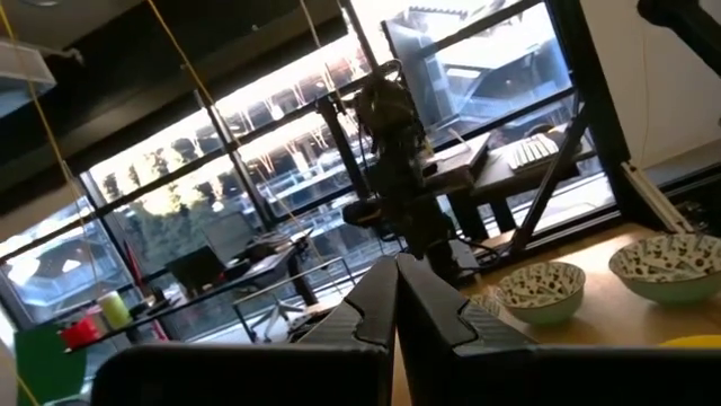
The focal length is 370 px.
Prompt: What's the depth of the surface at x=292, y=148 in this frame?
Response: 326cm.

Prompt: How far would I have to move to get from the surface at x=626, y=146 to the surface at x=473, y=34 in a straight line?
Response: 272cm.

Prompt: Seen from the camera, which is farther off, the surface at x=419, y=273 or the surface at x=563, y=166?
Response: The surface at x=563, y=166.

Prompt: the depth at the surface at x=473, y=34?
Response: 299cm.

